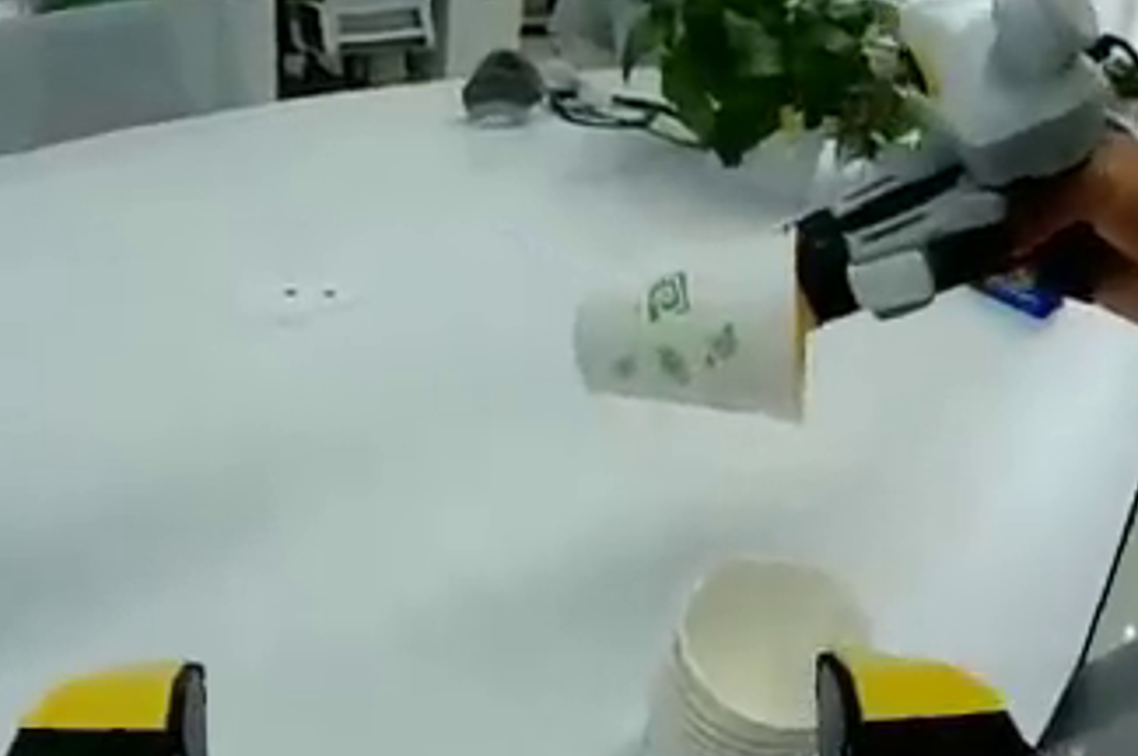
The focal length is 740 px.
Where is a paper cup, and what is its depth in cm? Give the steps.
Location: (709, 330)
Edge pixels: (686, 403), (698, 260)
Apparent size = sqrt((698 - 686)^2 + (403 - 260)^2) = 144 px
Physical size ≈ 5.4 cm
Distance from the camera = focal length * physical size / apparent size = 740 * 5.4 / 144 = 27.8 cm
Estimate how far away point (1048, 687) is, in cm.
30.6
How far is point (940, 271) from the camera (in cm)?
24.0
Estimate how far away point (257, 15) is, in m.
2.54
